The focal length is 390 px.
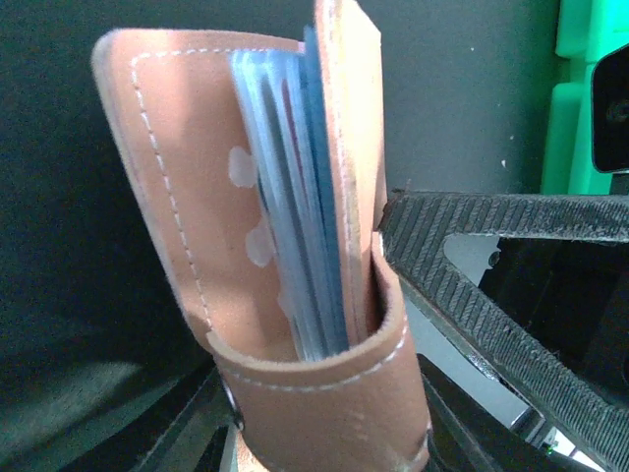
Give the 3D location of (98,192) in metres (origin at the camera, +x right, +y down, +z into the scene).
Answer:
(-0.042, -0.009, 0.074)

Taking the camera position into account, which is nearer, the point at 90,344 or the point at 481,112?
the point at 90,344

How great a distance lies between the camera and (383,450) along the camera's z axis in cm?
6.3

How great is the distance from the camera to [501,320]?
3.32 inches

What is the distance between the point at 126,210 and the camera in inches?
3.08

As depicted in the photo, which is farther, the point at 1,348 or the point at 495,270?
the point at 495,270

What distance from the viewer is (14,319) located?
0.07 m

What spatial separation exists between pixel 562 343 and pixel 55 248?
143 millimetres

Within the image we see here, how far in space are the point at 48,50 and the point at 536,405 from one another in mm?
116

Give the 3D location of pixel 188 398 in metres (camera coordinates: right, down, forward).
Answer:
(-0.022, 0.028, 0.067)

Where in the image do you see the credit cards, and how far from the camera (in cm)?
[296,247], 6.6 cm

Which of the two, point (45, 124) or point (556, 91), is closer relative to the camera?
point (45, 124)

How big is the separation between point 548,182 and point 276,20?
27.1 cm

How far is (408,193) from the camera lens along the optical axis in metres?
0.09

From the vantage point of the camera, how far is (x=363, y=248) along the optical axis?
6.6 centimetres

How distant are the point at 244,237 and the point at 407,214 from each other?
4.0 cm

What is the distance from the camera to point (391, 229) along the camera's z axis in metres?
0.09

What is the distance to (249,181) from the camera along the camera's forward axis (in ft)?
0.20
